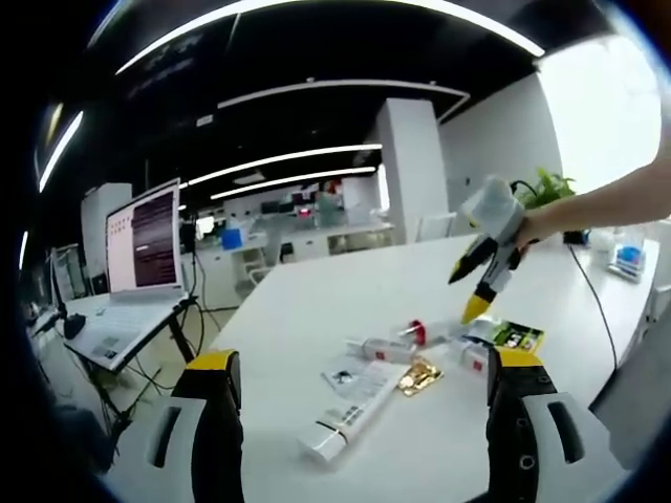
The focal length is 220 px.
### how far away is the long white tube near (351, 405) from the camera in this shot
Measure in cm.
21.1 cm

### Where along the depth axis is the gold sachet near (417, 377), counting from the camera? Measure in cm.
27.0 cm

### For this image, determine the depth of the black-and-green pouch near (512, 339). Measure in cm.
28.6 cm

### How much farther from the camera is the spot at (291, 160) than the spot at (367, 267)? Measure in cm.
367.3 cm

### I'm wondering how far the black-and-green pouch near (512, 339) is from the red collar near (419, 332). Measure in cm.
16.5 cm

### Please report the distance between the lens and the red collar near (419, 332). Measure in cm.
34.2 cm

